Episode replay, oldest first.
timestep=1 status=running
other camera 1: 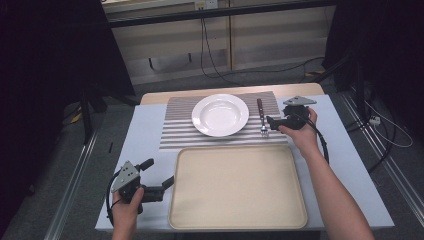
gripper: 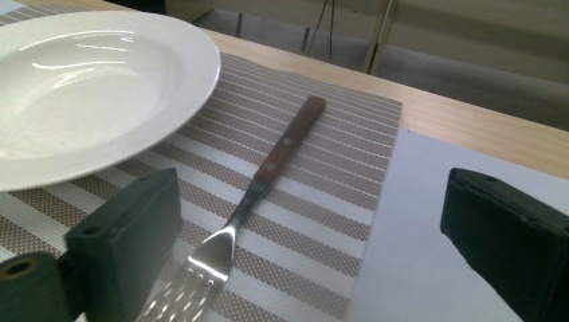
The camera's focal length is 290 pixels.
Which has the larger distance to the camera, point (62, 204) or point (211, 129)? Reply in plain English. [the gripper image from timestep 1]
Point (211, 129) is the farther one.
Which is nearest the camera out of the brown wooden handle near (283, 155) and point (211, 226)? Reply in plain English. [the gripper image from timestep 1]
Point (211, 226), it seems.
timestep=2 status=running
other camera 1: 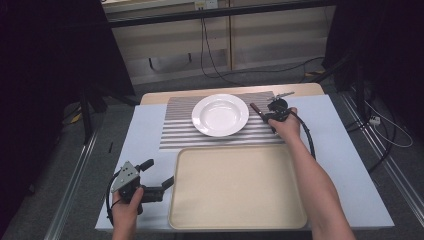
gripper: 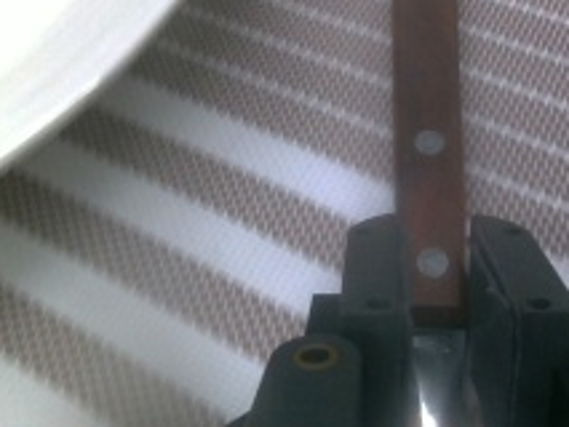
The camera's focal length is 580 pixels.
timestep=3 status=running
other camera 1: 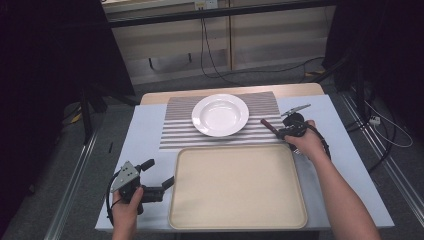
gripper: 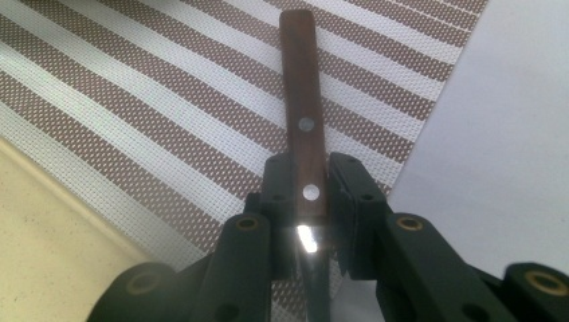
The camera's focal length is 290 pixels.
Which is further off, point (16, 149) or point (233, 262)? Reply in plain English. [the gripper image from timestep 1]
My answer is point (16, 149).
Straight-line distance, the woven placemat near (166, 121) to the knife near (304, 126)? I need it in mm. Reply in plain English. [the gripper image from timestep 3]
Somewhere around 63 millimeters.
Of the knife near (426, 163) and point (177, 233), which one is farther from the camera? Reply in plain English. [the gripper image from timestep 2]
I'd go with point (177, 233).
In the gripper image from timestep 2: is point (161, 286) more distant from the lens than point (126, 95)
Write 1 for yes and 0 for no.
0
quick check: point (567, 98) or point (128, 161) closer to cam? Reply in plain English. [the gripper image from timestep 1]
I'd say point (128, 161).
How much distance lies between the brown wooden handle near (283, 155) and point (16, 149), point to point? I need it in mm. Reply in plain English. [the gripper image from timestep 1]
They're about 171 millimeters apart.
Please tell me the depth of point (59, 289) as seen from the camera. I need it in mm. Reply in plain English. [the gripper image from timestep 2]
About 125 millimeters.
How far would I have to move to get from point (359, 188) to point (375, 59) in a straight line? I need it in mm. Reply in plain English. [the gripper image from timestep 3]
The distance is about 82 millimeters.
